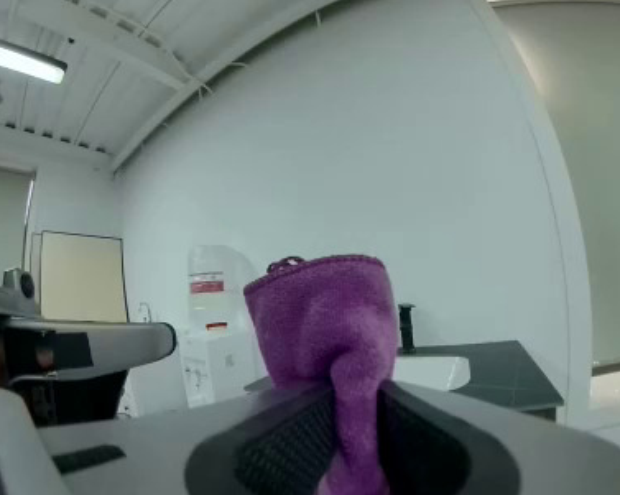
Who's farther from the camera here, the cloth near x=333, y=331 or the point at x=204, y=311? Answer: point at x=204, y=311
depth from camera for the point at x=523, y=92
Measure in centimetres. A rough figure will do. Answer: 70
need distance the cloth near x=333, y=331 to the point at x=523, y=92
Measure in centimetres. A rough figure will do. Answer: 125
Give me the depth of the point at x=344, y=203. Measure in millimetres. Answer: 1101
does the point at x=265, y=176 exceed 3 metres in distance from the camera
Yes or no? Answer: no
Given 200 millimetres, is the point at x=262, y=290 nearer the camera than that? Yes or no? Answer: yes
